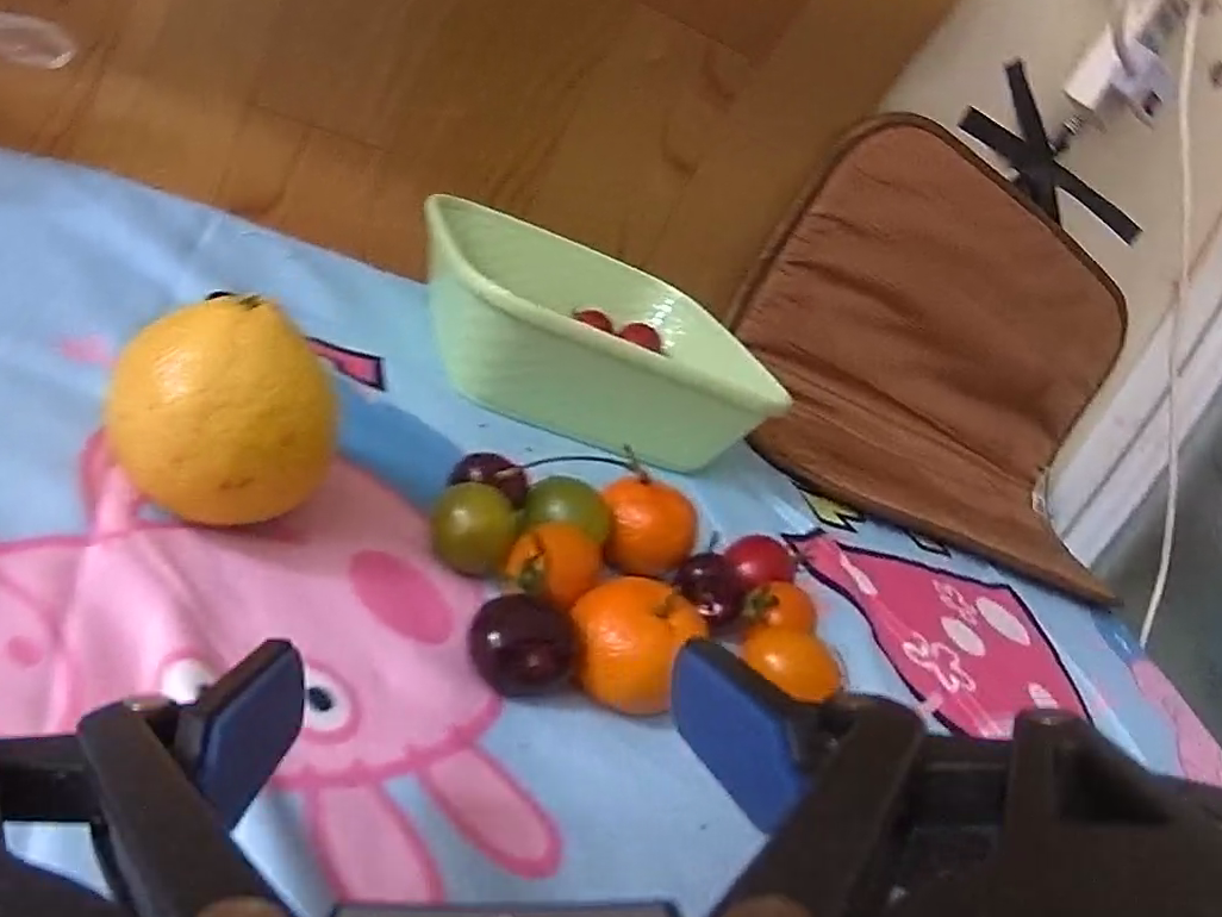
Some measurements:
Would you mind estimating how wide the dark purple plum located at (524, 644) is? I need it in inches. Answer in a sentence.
Width-wise, the dark purple plum located at (524, 644) comes in at 1.2 inches.

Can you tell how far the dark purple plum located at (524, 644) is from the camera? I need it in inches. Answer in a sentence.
The depth of the dark purple plum located at (524, 644) is 9.0 inches.

